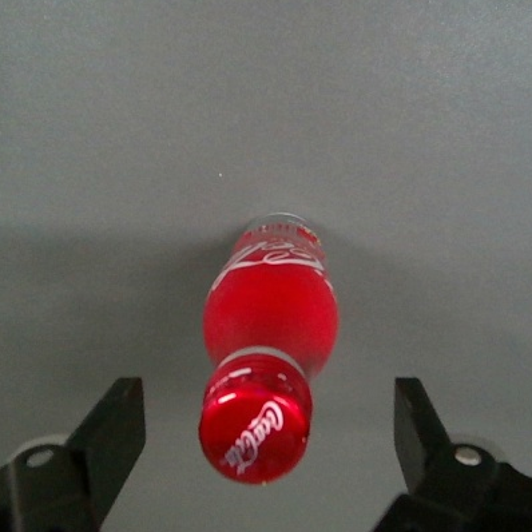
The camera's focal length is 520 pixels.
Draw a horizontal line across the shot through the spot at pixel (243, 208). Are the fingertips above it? No.
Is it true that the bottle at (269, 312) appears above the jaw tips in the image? Yes.
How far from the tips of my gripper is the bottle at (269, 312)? 25 millimetres.
